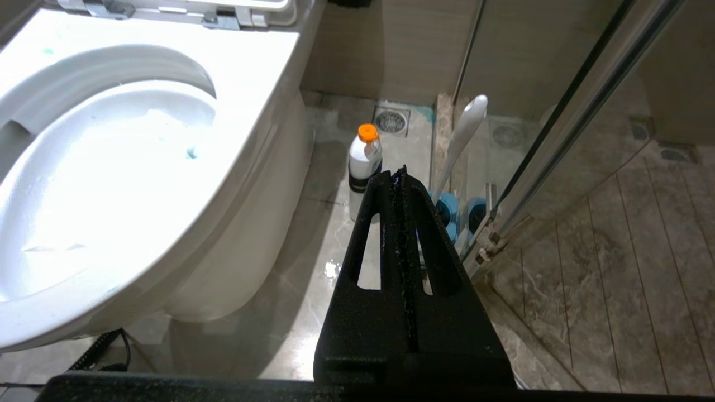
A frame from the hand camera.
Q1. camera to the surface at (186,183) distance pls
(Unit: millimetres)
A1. Close to 390mm.

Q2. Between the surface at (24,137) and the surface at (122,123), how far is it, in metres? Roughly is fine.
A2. Around 0.12m.

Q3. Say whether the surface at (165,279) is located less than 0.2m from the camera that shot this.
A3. no

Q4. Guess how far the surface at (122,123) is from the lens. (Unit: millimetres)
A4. That's 576mm.

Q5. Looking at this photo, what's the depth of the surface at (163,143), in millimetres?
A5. Roughly 609mm.

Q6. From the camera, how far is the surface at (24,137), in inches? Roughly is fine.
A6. 19in.

